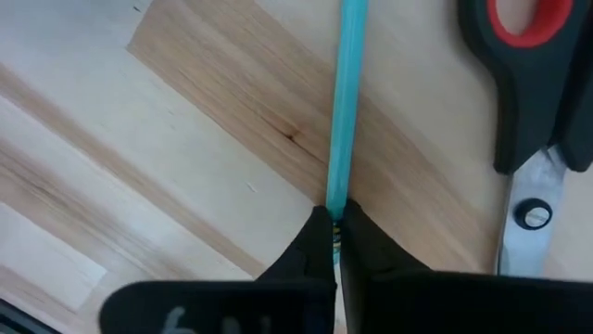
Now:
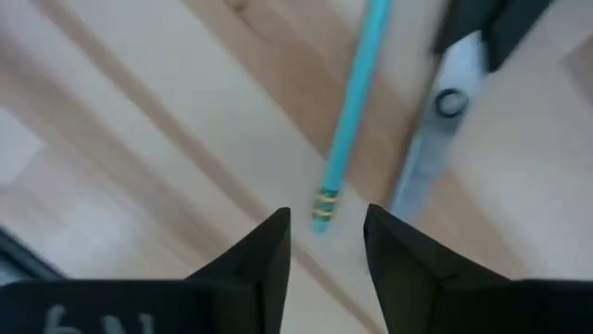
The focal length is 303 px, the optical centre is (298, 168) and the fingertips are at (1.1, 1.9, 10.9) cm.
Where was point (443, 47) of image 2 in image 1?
[510, 169]
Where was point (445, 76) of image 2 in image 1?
[518, 190]
